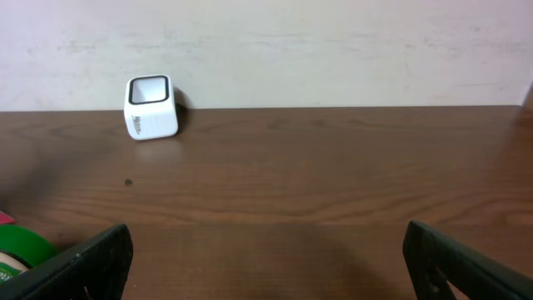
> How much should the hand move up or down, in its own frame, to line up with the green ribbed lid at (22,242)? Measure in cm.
Move 9.8 cm down.
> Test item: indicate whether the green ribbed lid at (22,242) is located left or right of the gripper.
Left!
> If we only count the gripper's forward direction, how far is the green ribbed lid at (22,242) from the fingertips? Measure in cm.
I'd say 10.3 cm.
